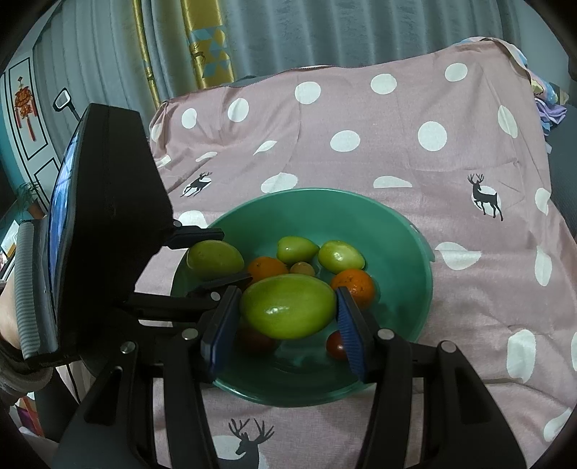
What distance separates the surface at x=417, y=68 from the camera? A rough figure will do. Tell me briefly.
Relative to the camera, the surface at x=417, y=68 sits at a depth of 0.36 m.

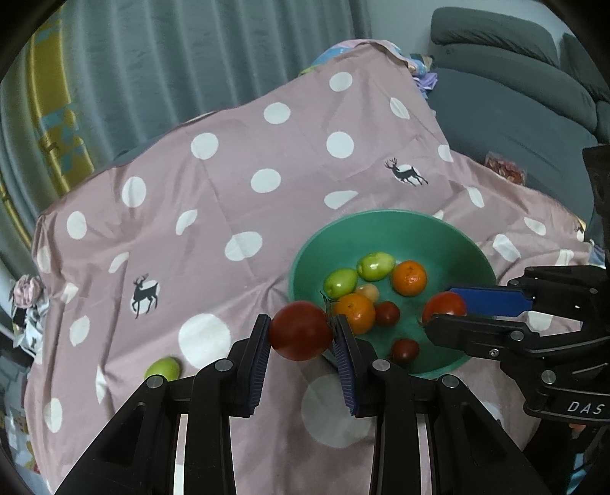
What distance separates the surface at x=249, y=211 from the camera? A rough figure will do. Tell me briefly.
Relative to the camera, the surface at x=249, y=211 sits at a depth of 0.45 m.

